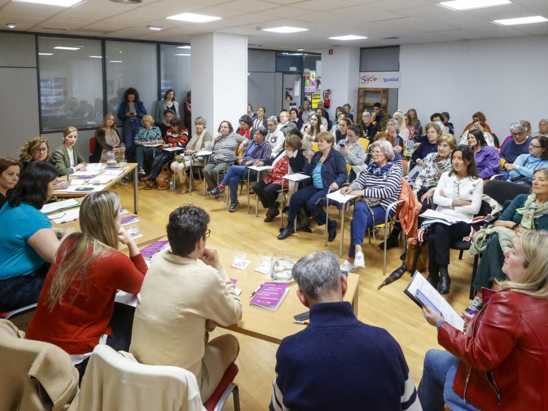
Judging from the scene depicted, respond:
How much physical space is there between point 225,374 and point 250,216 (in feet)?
15.0

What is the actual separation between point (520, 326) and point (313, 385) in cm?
88

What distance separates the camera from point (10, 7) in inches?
235

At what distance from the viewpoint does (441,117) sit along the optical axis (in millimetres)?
9493

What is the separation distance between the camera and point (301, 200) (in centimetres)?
579

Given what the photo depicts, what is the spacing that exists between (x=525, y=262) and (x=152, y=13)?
598 cm

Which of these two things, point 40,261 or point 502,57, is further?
point 502,57

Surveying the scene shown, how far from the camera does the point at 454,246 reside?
423 cm

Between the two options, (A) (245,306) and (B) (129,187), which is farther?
(B) (129,187)

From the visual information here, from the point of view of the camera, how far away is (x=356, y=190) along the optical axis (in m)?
5.18

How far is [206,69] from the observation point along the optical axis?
8888 millimetres

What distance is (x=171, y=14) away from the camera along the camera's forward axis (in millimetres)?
6506

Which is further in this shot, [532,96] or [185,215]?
[532,96]

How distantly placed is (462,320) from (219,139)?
6.14 m

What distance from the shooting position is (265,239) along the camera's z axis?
5.79m

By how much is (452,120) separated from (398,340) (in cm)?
836

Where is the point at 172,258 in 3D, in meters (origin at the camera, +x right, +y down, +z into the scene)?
(-0.45, 0.23, 2.04)

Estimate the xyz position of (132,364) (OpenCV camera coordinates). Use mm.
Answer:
(-486, 546, 1587)

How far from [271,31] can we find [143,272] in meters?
7.05

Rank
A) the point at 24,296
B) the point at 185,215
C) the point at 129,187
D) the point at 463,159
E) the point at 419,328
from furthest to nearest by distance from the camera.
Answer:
the point at 129,187 > the point at 463,159 > the point at 419,328 > the point at 24,296 > the point at 185,215

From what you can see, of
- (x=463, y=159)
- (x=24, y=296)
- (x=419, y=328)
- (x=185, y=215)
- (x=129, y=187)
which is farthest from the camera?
(x=129, y=187)

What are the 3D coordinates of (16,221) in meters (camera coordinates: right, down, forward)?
(-1.55, 0.10, 2.79)

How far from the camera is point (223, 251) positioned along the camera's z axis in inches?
124
